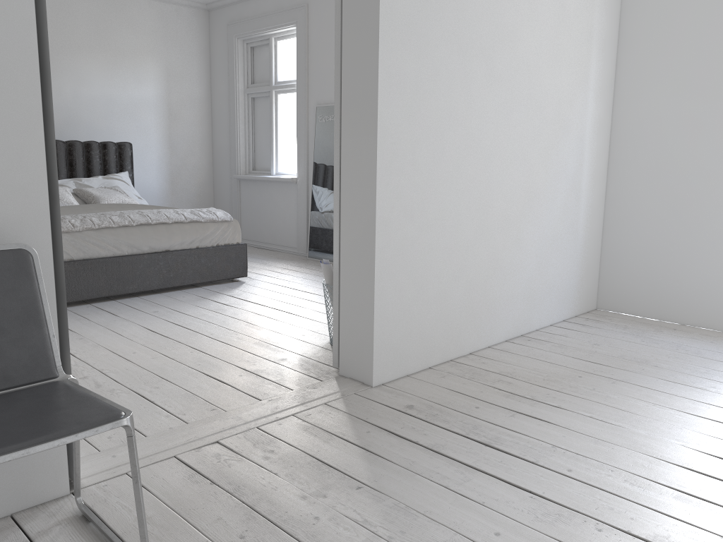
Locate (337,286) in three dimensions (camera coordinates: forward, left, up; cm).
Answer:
(297, 12, -9)

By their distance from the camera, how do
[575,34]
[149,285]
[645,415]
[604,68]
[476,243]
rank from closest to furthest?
[645,415] → [476,243] → [575,34] → [604,68] → [149,285]

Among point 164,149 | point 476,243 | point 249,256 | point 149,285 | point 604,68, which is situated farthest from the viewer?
point 164,149

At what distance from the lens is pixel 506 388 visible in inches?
113

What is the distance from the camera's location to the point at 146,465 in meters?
2.11

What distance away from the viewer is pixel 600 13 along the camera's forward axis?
3917mm

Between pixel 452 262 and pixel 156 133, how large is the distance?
515cm

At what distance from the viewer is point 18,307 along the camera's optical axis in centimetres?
161

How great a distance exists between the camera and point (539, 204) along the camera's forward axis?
370cm

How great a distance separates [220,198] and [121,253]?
3.33 m

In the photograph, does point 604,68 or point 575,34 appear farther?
point 604,68

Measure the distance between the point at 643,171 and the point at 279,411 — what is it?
295 centimetres

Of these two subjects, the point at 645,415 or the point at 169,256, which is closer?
the point at 645,415

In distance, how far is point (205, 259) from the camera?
16.3 feet

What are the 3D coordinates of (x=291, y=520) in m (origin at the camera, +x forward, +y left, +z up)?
(1.79, 0.20, -0.72)

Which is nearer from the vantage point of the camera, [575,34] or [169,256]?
[575,34]

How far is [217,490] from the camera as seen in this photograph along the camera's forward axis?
1952 mm

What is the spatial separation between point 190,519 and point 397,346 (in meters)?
1.37

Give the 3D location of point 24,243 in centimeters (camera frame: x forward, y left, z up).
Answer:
(164, 88, 7)

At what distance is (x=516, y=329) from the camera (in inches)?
146

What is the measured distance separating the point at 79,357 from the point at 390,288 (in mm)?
1665

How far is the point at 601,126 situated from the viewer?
4129 millimetres

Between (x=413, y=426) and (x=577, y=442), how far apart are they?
0.61m
